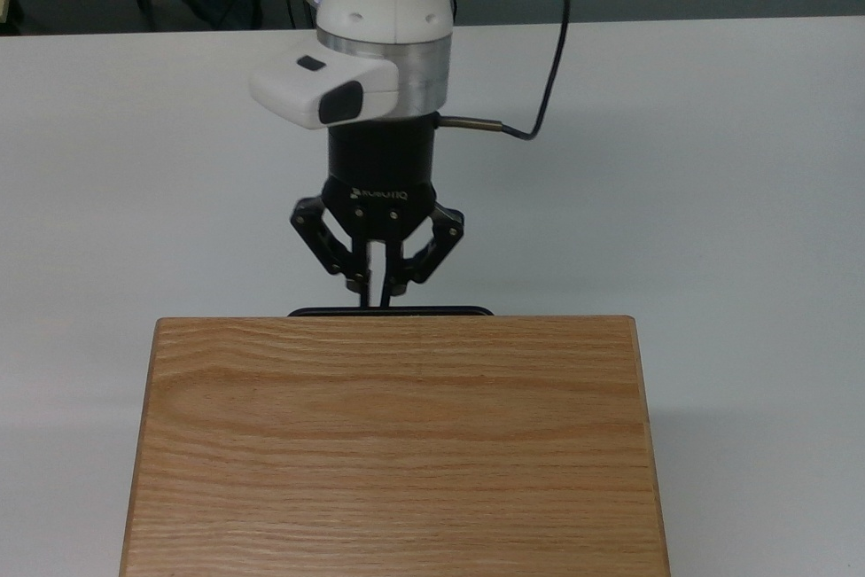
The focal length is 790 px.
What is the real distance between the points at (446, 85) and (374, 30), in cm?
6.8
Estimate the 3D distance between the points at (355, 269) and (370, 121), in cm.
11.9
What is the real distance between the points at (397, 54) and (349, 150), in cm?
7.5
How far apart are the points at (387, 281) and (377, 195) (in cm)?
7.2
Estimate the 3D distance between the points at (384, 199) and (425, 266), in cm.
6.1
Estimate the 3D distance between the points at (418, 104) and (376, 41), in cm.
4.9
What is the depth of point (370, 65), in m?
0.47
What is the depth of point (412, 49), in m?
0.48
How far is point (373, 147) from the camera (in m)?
0.52
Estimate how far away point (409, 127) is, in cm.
51.8
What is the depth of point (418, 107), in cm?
50.2
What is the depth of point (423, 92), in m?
0.50
